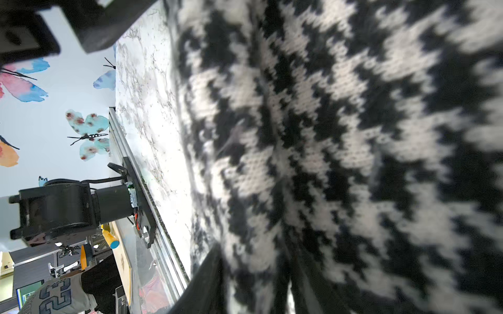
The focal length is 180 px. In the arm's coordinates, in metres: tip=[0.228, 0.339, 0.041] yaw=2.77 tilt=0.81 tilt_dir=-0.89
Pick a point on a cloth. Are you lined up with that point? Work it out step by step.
Cloth: pixel (341, 105)
Where the gripper would land if lowered straight down: (275, 240)
Error right in the picture ≈ 0.036 m
Error up in the picture ≈ 0.072 m
Picture right, in the arm's axes = (cos(yaw), sin(yaw)) = (cos(2.77), sin(2.77)) = (-0.932, 0.363)
Picture up, in the arm's axes = (-sin(yaw), cos(yaw)) = (-0.363, -0.932)
Move = error right × picture right + error up × picture up = 0.036 × (-0.932, 0.363) + 0.072 × (-0.363, -0.932) = (-0.060, -0.054) m
New position = tip + move = (0.228, 0.339) + (-0.060, -0.054) = (0.168, 0.285) m
Distance to move = √((-0.060)² + (-0.054)²) = 0.081 m
Lined up (within 0.02 m)? 0.081 ≥ 0.02, so no
